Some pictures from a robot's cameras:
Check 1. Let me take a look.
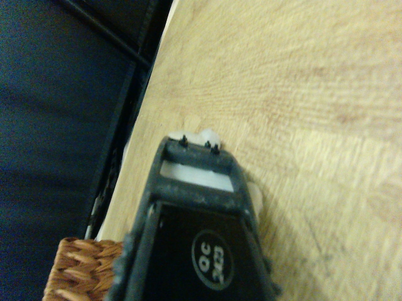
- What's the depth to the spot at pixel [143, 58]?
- The spot at pixel [143, 58] sits about 49.4 cm away.
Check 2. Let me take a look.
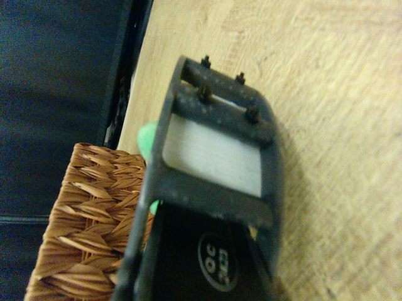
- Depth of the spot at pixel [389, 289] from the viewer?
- I'd estimate 3.8 cm.
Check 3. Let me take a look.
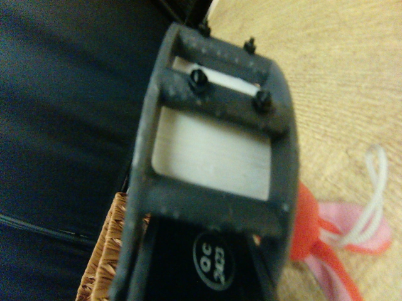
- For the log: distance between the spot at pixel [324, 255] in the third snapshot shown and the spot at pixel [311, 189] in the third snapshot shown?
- Around 3.1 cm, point to point.
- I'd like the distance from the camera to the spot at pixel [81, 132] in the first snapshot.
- Depth: 46.6 cm.
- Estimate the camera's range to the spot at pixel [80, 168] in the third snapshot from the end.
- The spot at pixel [80, 168] in the third snapshot from the end sits about 47.3 cm away.
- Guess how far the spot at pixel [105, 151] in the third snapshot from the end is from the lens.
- It's 49.3 cm away.
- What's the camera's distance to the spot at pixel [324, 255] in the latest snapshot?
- Estimated at 8.7 cm.
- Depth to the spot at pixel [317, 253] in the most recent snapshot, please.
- It's roughly 9.0 cm from the lens.
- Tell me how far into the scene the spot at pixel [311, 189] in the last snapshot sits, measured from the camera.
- Approximately 10.3 cm.
